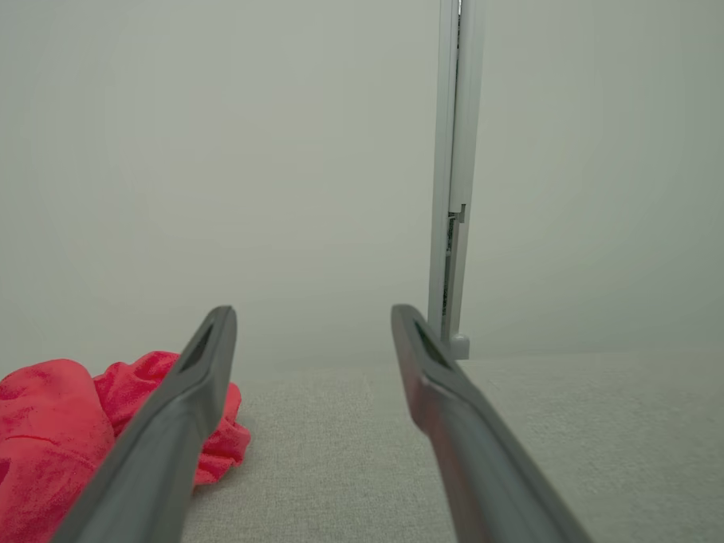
Prompt: How much distance separates the camera from the point at (429, 269)?
Response: The point at (429, 269) lies at roughly 76.1 centimeters from the camera.

Prompt: Guess how far the point at (190, 445) is from the lens.
Response: Along the camera's viewing axis, the point at (190, 445) is 6.8 centimeters out.

Prompt: Tell me which of the point at (447, 174) and the point at (243, 521) sits nearer to the lens.
Response: Out of the point at (447, 174) and the point at (243, 521), closest to the camera is the point at (243, 521).

